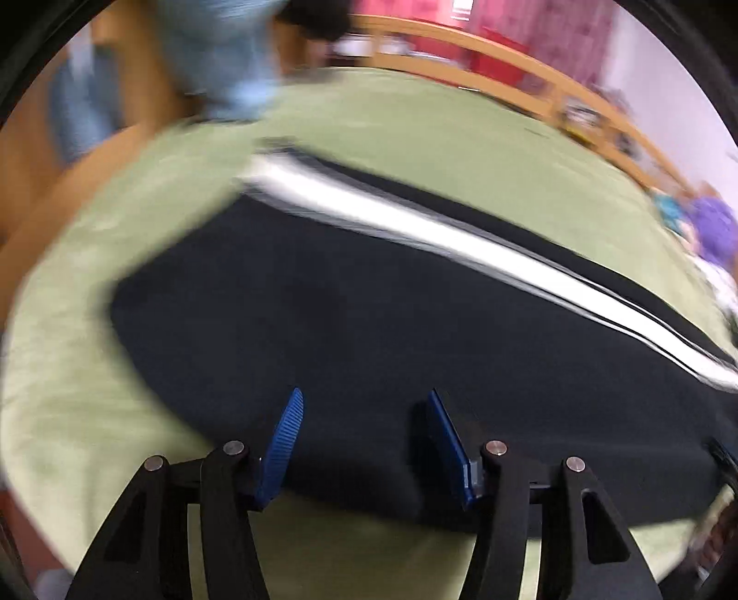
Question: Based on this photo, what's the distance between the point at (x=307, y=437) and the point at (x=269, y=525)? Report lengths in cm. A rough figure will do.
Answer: About 5 cm.

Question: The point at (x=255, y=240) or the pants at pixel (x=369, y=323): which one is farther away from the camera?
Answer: The point at (x=255, y=240).

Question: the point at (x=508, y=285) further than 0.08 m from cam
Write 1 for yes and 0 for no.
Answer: 1

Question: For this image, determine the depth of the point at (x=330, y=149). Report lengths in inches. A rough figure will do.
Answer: About 12 in.

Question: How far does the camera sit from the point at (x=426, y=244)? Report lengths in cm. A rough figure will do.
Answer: About 20 cm.

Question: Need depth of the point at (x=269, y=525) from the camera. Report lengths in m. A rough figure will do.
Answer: About 0.09 m.

